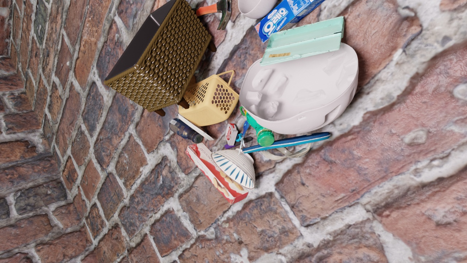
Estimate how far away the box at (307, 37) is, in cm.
78.9
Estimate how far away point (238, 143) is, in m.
1.113
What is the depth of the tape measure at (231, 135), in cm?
111.6
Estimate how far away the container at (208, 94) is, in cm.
110.2
